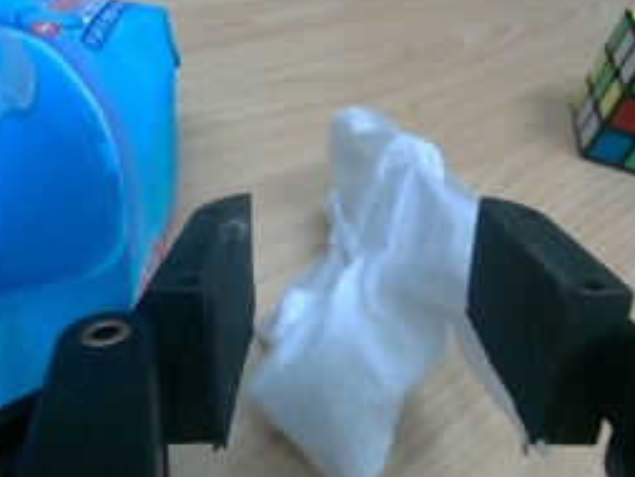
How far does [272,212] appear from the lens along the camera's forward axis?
0.21 meters

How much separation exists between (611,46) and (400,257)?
0.20 meters

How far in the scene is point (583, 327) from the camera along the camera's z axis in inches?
2.91

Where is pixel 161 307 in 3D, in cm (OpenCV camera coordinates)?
(-2.1, 0.9, 7.4)

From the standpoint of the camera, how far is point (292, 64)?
283 mm

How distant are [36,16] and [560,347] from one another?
0.486 ft

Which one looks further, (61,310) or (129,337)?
(61,310)

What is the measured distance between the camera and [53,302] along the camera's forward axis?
0.11m

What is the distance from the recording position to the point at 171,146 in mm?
167

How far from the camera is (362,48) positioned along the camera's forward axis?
30.7 centimetres

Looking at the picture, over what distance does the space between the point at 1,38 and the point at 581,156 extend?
254mm

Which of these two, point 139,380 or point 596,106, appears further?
point 596,106

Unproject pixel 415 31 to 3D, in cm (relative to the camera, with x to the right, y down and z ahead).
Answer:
(6.1, -12.9, 33.5)

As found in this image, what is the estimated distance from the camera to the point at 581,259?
81mm

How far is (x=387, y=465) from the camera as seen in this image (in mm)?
151

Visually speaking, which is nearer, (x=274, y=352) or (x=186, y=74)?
(x=274, y=352)

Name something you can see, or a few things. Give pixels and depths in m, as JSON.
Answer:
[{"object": "wipe", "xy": [385, 224], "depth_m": 0.166}]

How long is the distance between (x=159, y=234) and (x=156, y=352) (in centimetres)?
8.3
